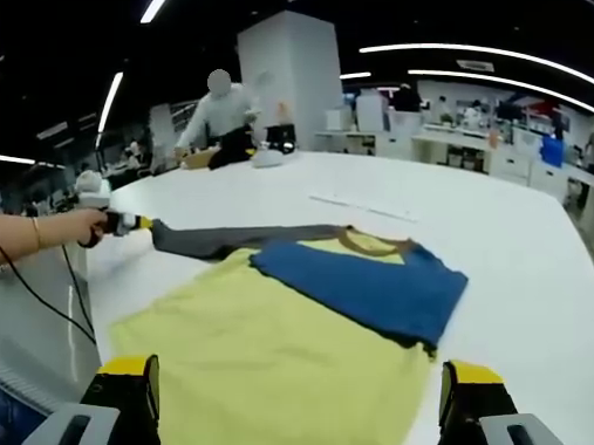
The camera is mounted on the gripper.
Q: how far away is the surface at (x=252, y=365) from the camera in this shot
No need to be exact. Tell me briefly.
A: I'd say 0.2 meters.
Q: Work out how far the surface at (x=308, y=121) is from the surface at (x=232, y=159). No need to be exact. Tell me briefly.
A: Estimated: 2.1 meters.
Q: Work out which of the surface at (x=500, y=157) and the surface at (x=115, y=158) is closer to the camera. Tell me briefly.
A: the surface at (x=500, y=157)
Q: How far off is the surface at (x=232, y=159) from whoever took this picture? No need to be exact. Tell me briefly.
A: Around 1.4 meters.
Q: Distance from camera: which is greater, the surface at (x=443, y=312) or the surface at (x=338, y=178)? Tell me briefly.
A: the surface at (x=338, y=178)
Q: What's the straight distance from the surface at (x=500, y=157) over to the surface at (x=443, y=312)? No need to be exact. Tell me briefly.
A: Just about 2.3 meters.
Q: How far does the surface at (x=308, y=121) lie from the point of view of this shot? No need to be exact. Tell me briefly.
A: Approximately 3.1 meters.
